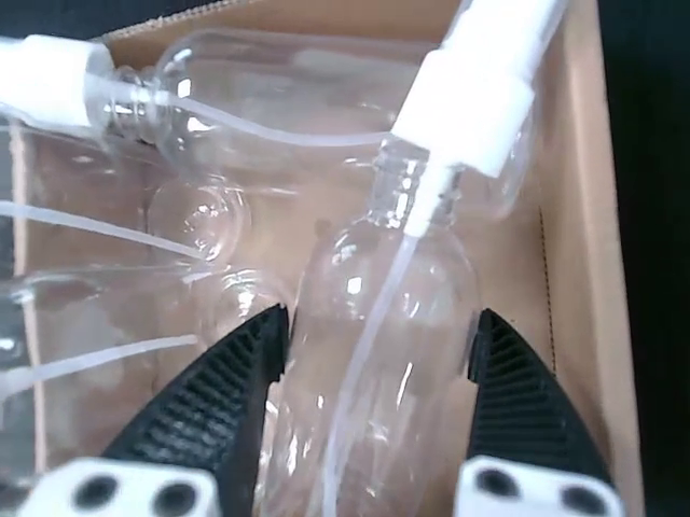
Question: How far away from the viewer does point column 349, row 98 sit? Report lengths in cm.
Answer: Approximately 14.9 cm

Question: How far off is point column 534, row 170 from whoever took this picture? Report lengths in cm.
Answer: Approximately 13.5 cm

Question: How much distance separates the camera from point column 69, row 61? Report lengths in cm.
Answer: Approximately 12.4 cm

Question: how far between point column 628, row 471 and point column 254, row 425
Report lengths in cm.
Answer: Approximately 7.1 cm

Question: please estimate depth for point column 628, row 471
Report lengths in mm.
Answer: Approximately 89 mm

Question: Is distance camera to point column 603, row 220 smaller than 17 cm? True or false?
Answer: True

